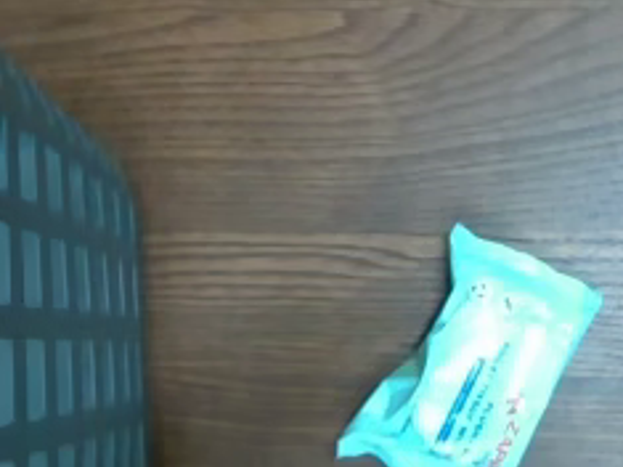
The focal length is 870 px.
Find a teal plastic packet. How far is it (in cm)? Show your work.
Position in the image: (446, 420)
Edges: (418, 350), (539, 415)
Span in pixels = sqrt((539 - 418)^2 + (415 - 350)^2) = 137 px
Physical span: about 6.5 cm
Depth = focal length * physical span / span in pixels = 870 * 6.5 / 137 = 41.3 cm
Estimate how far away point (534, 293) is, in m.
0.413
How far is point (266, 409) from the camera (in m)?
0.435
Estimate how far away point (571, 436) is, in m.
0.423
